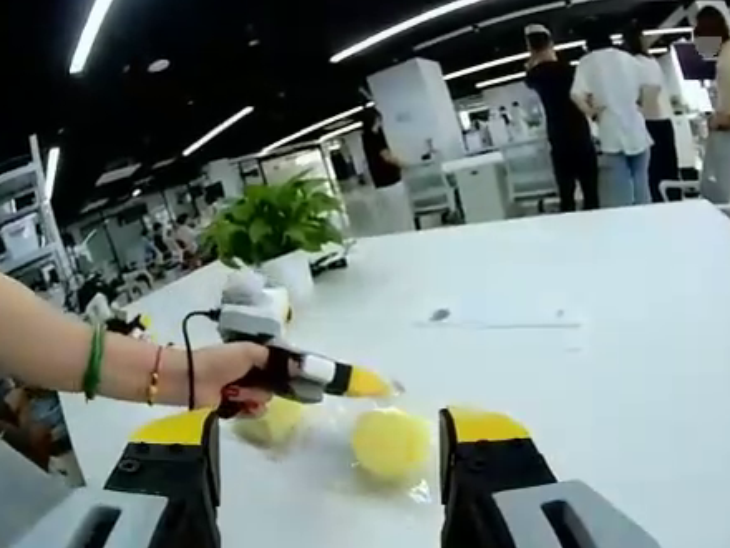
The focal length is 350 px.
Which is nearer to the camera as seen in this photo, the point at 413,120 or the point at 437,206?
the point at 437,206

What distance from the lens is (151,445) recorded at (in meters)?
0.079

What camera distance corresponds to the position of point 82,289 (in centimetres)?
111.3

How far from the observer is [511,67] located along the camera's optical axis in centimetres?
481.2

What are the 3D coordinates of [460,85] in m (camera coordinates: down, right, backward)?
(-3.326, 1.784, -5.462)

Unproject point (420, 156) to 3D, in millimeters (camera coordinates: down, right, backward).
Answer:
(-1876, 924, -5398)

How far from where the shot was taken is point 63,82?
1938 mm

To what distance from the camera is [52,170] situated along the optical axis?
3.225m

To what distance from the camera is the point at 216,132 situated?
4.740 meters

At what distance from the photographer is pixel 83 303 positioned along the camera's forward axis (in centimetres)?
109.9

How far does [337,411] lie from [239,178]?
5396 millimetres

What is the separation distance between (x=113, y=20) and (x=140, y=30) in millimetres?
315

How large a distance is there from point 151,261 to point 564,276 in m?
5.825

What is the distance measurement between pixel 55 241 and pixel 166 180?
13.141 feet

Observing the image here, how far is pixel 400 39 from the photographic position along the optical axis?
432.2 centimetres

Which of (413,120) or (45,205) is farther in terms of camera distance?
(413,120)

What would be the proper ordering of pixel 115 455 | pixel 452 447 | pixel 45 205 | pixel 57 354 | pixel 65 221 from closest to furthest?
1. pixel 452 447
2. pixel 57 354
3. pixel 115 455
4. pixel 45 205
5. pixel 65 221
